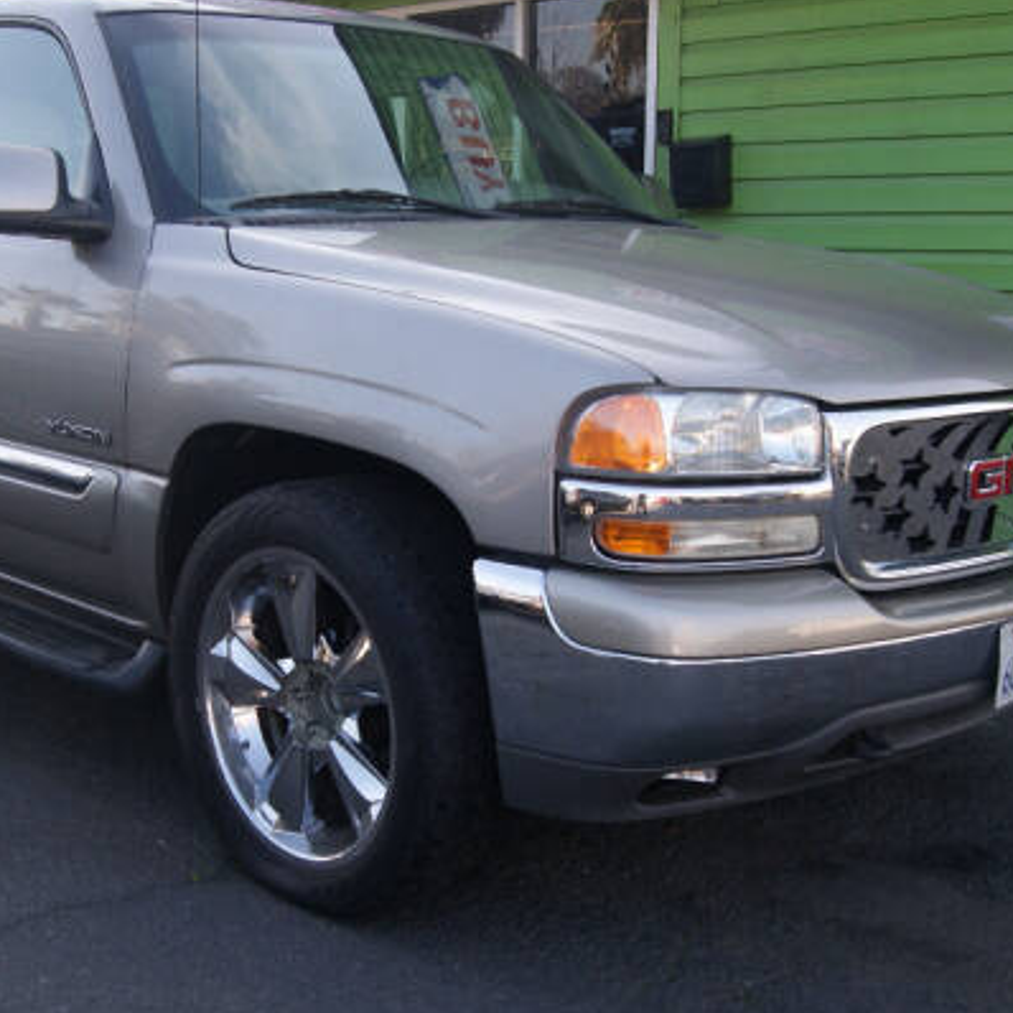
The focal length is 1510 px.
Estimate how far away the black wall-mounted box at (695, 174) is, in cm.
649.6
